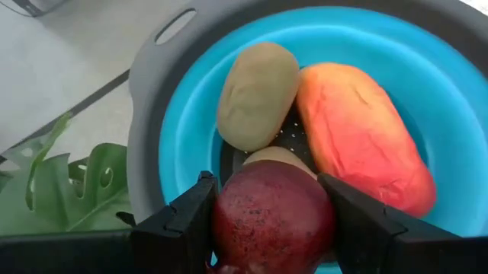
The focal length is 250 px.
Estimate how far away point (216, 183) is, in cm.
9.7
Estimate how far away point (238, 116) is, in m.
0.15
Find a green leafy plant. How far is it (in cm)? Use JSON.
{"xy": [61, 183], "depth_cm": 15.1}
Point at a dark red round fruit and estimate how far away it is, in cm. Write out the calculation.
Location: (270, 224)
Endpoints: (215, 207), (334, 227)
Span in pixels = √((334 - 215)² + (227 - 207)²) = 121 px
Actual span ≈ 3.9 cm
Depth = focal length · actual span / span in pixels = 250 · 3.9 / 121 = 8.1 cm
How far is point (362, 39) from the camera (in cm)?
16.3
